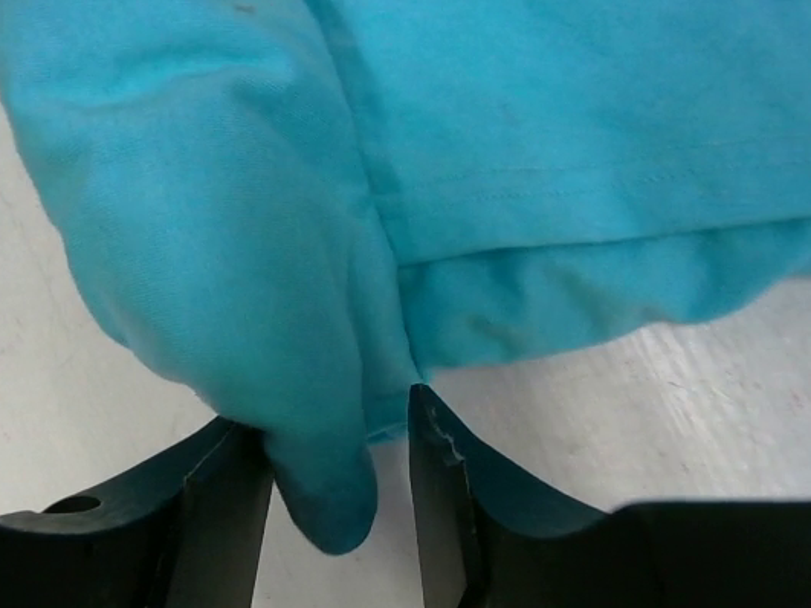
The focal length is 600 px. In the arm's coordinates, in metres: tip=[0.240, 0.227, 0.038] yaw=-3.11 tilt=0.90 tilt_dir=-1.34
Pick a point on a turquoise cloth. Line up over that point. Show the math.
Turquoise cloth: at (232, 249)
Spot straight below the gripper: (343, 399)
Offset right in the image ~ -0.006 m
Offset up in the image ~ 0.031 m
Image right, in the arm's axes = (cos(yaw), sin(yaw)) = (cos(-3.11), sin(-3.11)) = (-1.000, -0.032)
Image up, in the arm's axes = (-sin(yaw), cos(yaw)) = (0.032, -1.000)
Move = offset right * image right + offset up * image up = -0.006 * (-1.000, -0.032) + 0.031 * (0.032, -1.000) = (0.007, -0.031) m
New position = tip + move = (0.240, 0.227) + (0.007, -0.031) = (0.247, 0.196) m
Length of the move = sqrt(0.007**2 + (-0.031)**2) = 0.032 m
Lined up to begin with (within 0.02 m)? 0.032 >= 0.02, so no
